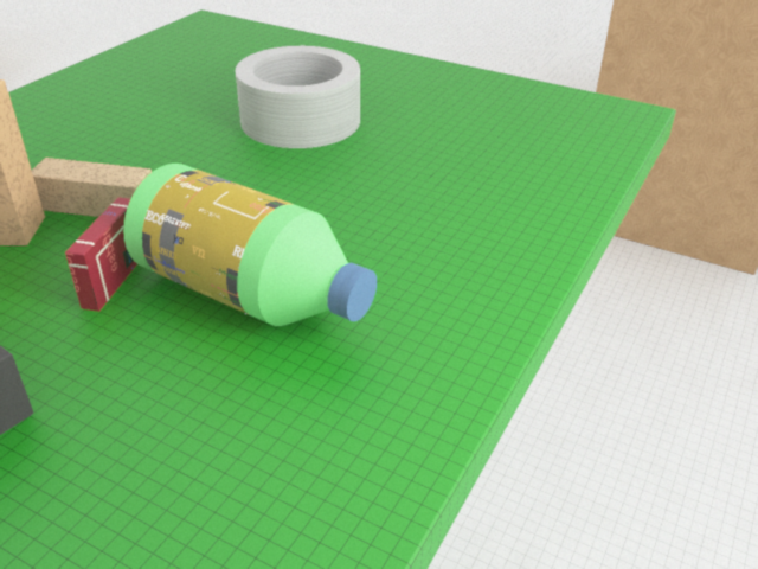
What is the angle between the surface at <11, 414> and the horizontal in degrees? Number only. 90
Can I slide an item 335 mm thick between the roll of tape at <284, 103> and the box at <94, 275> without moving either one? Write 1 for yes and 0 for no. 0
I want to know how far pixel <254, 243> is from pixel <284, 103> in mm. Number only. 232
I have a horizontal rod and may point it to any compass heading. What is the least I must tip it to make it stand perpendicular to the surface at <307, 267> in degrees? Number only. 40
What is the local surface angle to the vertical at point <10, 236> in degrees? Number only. 0
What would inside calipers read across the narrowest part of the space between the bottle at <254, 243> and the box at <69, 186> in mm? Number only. 53
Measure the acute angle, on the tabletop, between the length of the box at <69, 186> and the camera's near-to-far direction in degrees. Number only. 80
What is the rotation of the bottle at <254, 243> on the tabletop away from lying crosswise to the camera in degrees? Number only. 32
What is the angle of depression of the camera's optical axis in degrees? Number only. 37
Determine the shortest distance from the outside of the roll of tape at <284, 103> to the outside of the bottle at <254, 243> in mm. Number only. 139
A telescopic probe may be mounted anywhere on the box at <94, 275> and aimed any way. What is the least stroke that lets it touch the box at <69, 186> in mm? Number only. 36
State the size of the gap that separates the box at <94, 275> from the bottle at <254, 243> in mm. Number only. 10
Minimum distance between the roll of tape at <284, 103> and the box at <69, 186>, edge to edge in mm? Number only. 118
